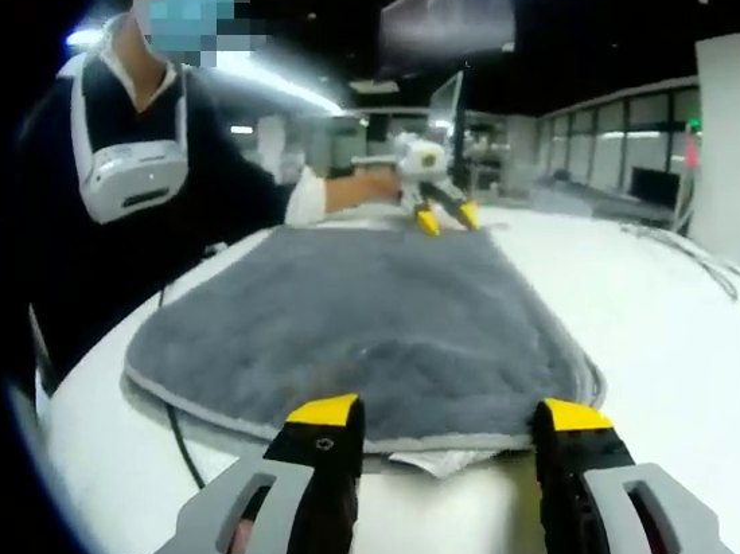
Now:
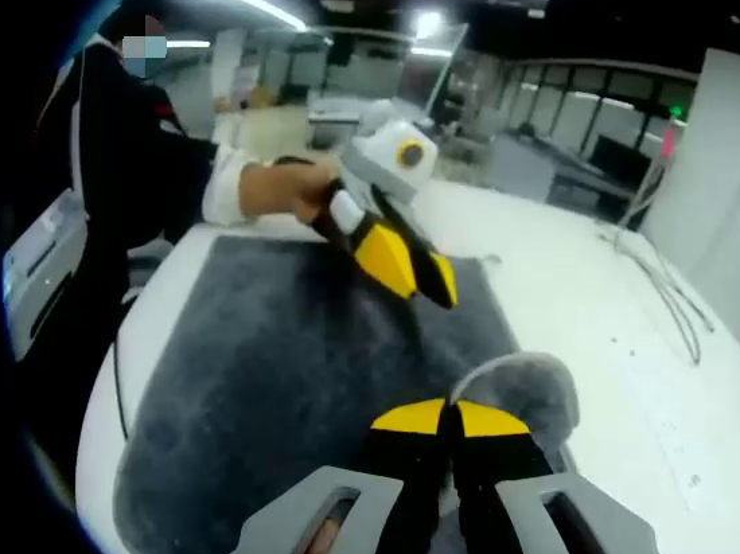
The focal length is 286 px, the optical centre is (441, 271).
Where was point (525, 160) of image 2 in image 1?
[564, 204]
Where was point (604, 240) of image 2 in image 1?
[628, 231]
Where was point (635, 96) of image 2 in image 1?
[655, 121]
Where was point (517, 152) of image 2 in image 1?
[555, 197]
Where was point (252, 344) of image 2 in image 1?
[293, 263]
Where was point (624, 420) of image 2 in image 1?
[643, 322]
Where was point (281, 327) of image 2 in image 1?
[318, 257]
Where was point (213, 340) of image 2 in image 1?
[264, 264]
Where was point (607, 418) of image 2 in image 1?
[620, 318]
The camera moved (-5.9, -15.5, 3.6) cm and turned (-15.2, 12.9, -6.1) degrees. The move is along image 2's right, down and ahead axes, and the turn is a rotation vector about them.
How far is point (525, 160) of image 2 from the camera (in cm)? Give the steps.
Match in image 1: (564, 204)
Lens distortion: too large to triangulate
Depth ~ 212.1 cm
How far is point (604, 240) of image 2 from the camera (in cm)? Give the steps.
Match in image 1: (628, 231)
Lens distortion: too large to triangulate
Depth ~ 65.9 cm
